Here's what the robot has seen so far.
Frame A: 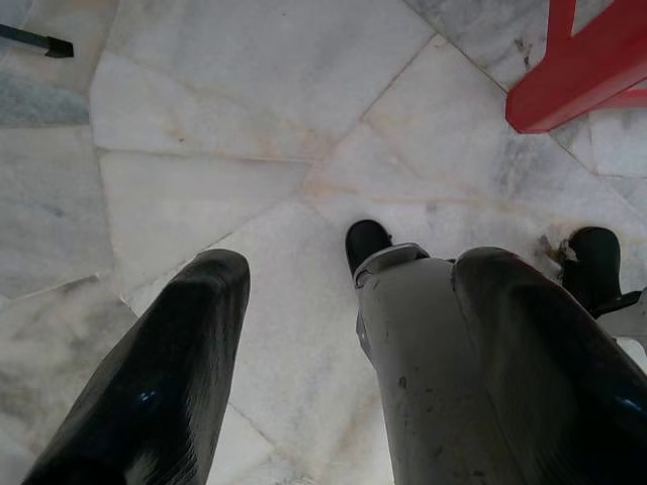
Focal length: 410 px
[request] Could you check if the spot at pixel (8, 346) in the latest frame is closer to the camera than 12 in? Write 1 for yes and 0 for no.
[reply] 0
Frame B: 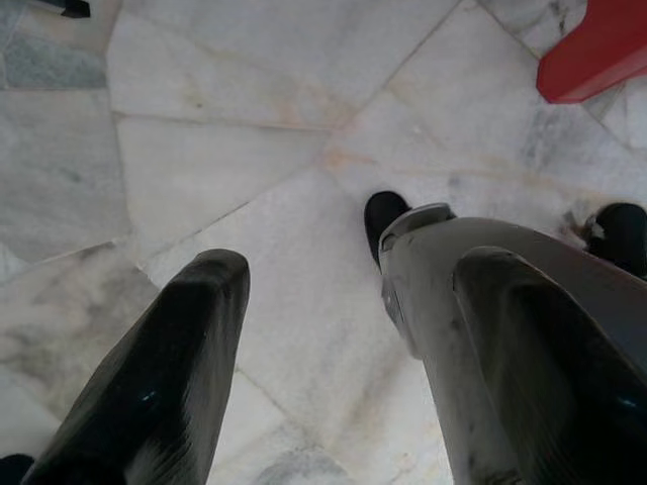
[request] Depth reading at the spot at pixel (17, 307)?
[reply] About 26.5 in from the camera.
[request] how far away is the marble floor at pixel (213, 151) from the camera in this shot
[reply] It's roughly 24.4 in from the lens.
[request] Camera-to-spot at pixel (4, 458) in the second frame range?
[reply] It's roughly 27.3 in from the lens.
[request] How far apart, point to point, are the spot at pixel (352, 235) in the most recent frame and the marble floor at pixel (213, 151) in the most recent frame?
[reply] It comes to 9.7 in.
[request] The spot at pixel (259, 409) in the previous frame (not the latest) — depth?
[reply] It's about 25.7 in away.
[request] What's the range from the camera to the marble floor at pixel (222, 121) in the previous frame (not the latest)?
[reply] 24.6 in, roughly.
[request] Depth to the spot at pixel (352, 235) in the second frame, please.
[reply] About 24.3 in from the camera.
